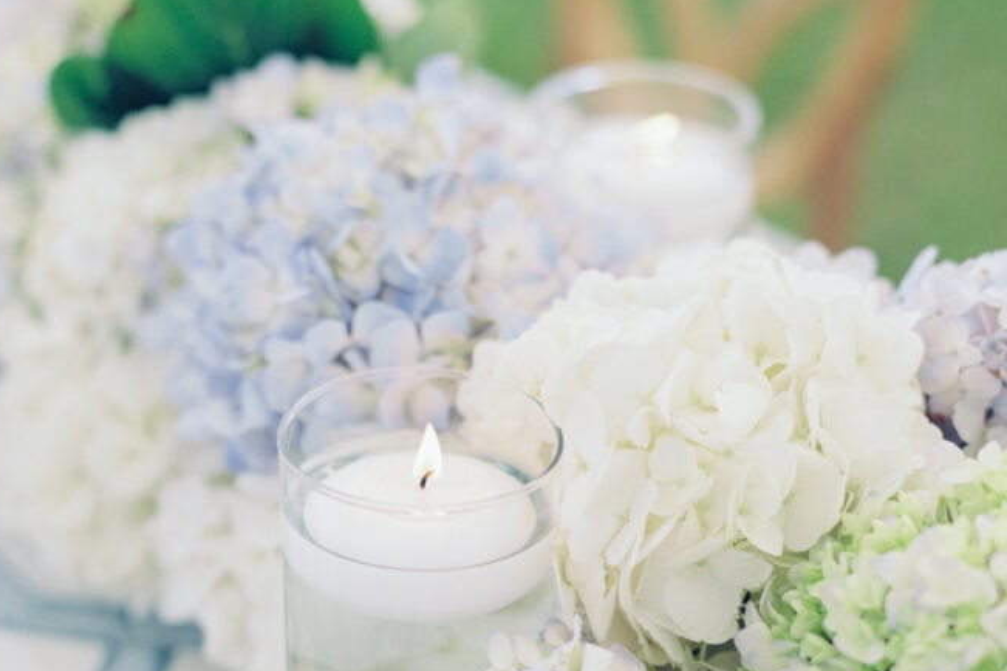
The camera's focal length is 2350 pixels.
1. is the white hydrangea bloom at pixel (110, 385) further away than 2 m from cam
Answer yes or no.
No
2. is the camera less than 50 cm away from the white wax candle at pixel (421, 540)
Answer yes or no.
No
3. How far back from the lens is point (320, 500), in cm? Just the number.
68.5
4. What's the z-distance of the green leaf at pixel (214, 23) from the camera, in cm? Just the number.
88.8
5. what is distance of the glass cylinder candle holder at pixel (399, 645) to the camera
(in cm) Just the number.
69.0
